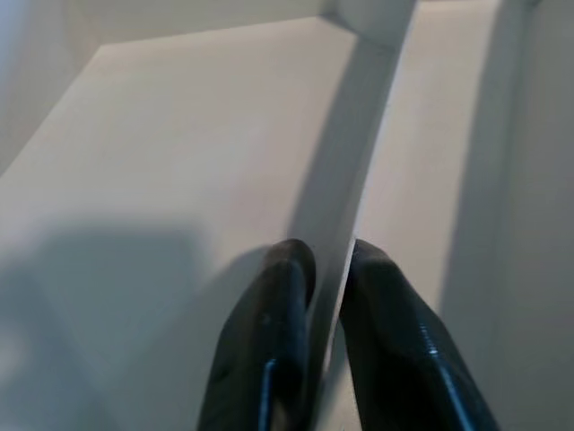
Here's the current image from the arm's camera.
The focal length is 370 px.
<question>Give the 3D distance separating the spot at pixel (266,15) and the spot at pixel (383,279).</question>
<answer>Approximately 0.170 m.</answer>
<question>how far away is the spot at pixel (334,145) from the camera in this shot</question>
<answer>Approximately 0.138 m.</answer>
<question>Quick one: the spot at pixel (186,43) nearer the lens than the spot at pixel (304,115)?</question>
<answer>Nope.</answer>
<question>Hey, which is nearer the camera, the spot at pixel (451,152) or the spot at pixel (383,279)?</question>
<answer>The spot at pixel (383,279).</answer>
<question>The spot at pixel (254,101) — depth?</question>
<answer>Approximately 0.166 m.</answer>
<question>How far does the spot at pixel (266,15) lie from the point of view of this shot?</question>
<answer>Approximately 0.191 m.</answer>
